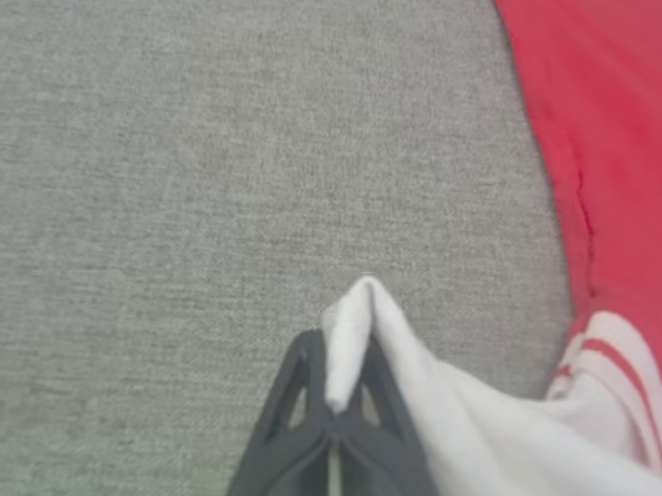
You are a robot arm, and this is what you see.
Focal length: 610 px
1. Are the camera and pixel (120, 78) more than 9 cm apart?
Yes.
2. distance camera pixel (227, 282)
Answer in a sentence.
The photo places pixel (227, 282) at a depth of 13.7 cm.
3. hey which is further back, pixel (29, 347) or pixel (299, 198)
Answer in a sentence.
Between pixel (29, 347) and pixel (299, 198), the object deeper in the scene is pixel (299, 198).
4. Camera-to-pixel (594, 141) range? Answer in a sentence.
Along the camera's viewing axis, pixel (594, 141) is 17.8 cm out.
5. What is the depth value of pixel (463, 289)? Answer in a sentence.
Judging by eye, pixel (463, 289) is 14.1 cm from the camera.
6. So how far away from us is pixel (54, 169) in this picture? Answer in a sentence.
The distance between the lens and pixel (54, 169) is 15.6 cm.
